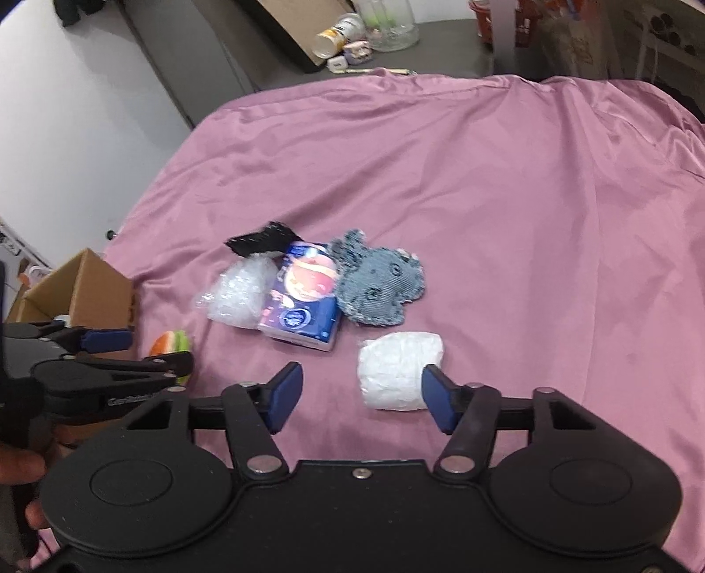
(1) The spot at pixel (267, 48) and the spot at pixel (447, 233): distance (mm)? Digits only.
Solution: 634
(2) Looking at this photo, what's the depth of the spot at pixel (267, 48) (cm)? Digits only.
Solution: 55.3
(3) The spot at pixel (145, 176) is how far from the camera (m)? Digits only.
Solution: 1.225
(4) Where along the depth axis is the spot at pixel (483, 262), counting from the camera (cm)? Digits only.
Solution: 22.5
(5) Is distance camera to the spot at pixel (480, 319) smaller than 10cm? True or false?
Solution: False.
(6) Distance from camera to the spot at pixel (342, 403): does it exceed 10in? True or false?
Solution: False.
